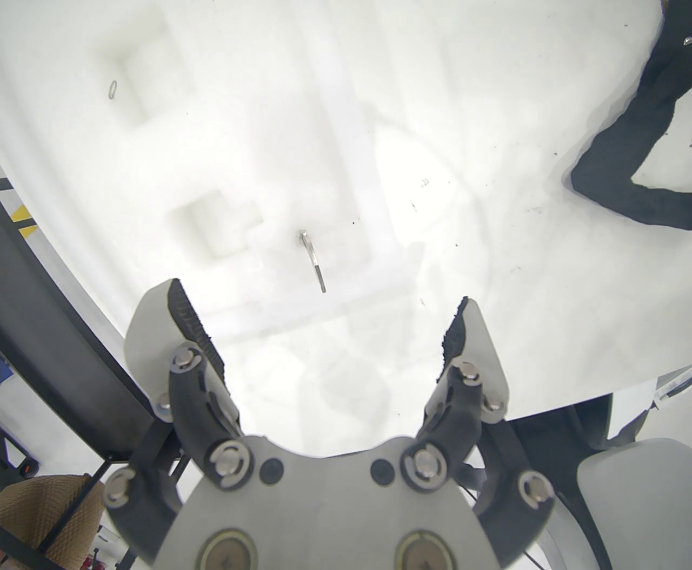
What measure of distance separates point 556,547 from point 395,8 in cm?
56.0

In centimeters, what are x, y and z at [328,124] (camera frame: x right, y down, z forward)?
(-0.1, -8.0, 12.3)

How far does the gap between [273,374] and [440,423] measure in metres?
0.201

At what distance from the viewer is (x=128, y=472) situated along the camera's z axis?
6.7cm

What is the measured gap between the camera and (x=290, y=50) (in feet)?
0.366

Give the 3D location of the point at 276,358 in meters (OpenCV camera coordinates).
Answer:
(-0.050, 0.063, 0.239)

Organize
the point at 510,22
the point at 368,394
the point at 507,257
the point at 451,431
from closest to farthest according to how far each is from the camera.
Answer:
the point at 451,431 → the point at 510,22 → the point at 507,257 → the point at 368,394

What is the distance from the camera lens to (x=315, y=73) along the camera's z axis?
0.114 m

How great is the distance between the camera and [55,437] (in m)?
1.389

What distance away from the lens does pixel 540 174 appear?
15.7cm

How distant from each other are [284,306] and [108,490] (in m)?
0.123

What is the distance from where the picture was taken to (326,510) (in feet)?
0.169

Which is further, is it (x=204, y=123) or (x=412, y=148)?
(x=412, y=148)

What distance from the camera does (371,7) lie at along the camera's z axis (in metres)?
0.131

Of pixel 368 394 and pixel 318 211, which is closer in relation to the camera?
pixel 318 211

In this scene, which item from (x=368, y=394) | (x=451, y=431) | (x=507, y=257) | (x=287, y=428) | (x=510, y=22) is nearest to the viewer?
(x=451, y=431)

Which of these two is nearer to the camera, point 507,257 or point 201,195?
point 201,195

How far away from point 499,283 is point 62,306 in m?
0.782

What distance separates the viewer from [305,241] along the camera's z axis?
152mm

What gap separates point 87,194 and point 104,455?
1049 mm

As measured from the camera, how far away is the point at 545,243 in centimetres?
17.4

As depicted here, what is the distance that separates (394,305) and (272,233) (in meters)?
0.109

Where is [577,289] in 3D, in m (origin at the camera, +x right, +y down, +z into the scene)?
(0.186, -0.001, 0.185)
